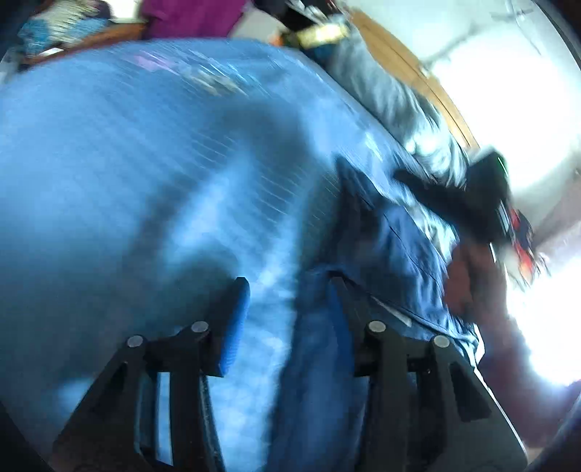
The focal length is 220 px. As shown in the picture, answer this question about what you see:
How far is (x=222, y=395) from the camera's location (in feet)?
0.248

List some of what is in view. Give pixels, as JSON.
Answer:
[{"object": "dark blue garment", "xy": [392, 247]}]

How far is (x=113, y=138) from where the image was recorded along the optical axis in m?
0.101

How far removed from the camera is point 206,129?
158 millimetres

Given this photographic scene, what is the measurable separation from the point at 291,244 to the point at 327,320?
0.188ft

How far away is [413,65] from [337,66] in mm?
785

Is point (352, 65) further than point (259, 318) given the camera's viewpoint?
Yes

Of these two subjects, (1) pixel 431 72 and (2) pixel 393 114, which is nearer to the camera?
(2) pixel 393 114

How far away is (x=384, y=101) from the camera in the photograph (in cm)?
83.7

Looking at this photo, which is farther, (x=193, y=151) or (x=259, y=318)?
(x=193, y=151)

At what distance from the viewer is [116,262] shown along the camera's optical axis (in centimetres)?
7.9

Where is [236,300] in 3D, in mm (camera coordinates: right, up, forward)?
(-23, -30, 93)

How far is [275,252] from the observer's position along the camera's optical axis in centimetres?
14.2

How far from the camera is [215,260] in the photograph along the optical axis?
0.115 m

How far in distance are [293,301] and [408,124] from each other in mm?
1059

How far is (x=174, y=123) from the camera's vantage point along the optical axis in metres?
0.140

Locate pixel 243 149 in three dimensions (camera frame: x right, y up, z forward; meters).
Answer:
(-0.037, 0.069, 0.173)

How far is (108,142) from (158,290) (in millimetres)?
101
